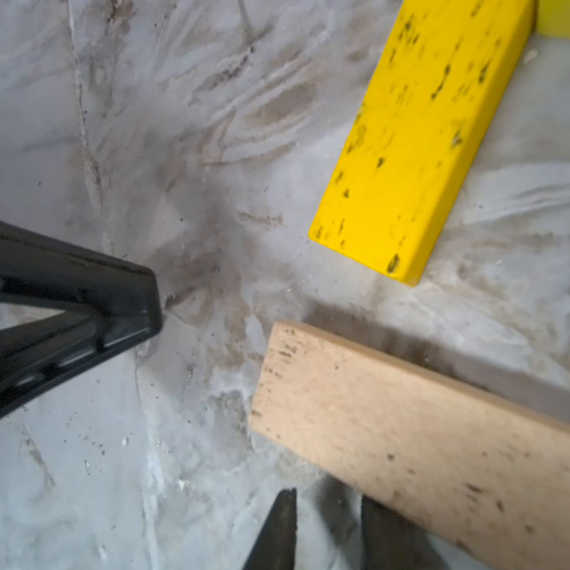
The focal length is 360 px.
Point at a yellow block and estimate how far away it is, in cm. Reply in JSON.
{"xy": [461, 29], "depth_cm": 8.3}
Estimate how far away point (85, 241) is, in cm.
16.5
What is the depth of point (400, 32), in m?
0.090
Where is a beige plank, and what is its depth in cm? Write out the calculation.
Position in the image: (565, 508)
Edge pixels: (438, 534), (493, 395)
Apparent span = √((493 - 438)² + (534 - 395)²) = 149 px
Real span ≈ 2.9 cm
Distance = focal length · real span / apparent span = 360 · 2.9 / 149 = 7.0 cm
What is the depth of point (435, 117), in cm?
8.4
